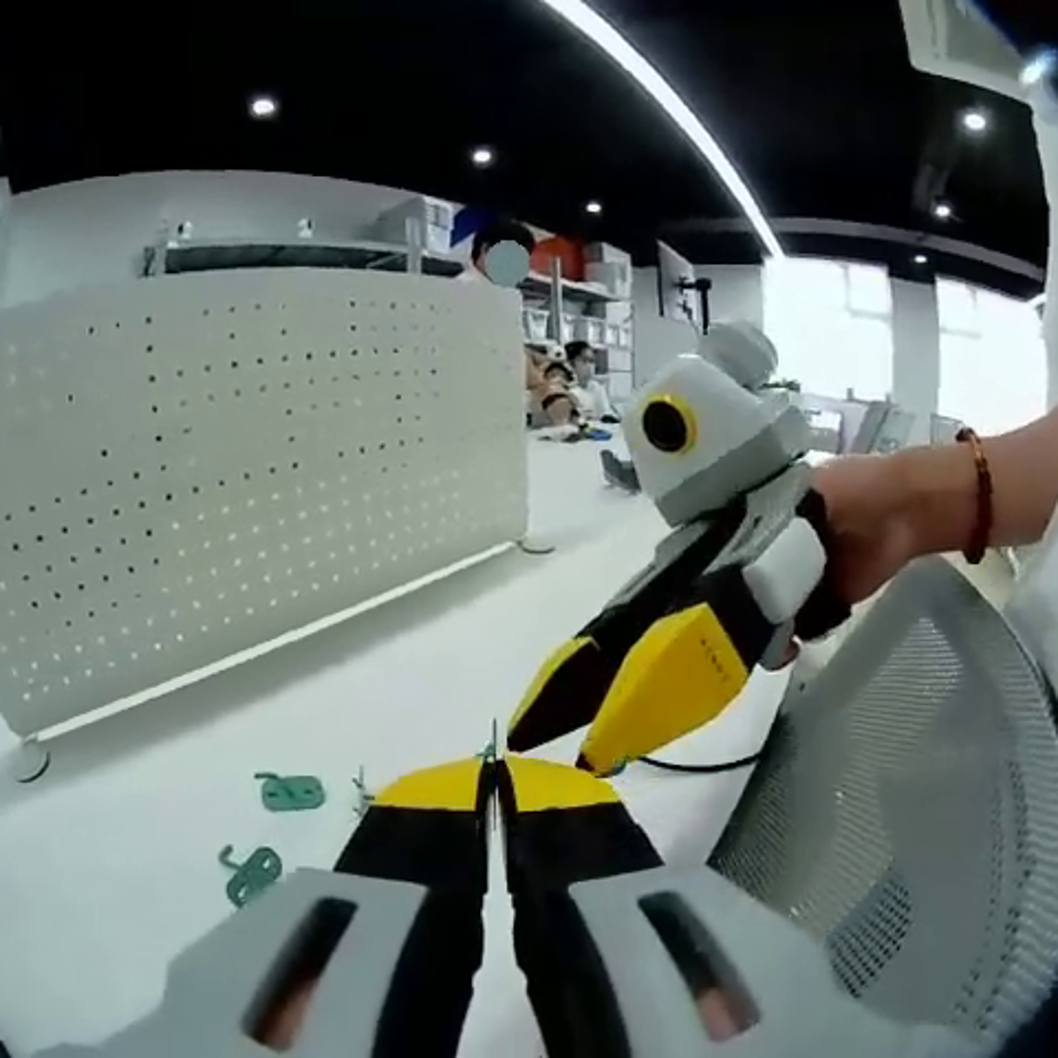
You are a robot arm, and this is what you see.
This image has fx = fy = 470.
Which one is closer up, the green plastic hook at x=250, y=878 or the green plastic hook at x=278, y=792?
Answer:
The green plastic hook at x=250, y=878.
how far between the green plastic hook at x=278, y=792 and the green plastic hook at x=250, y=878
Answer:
~7.6 cm.
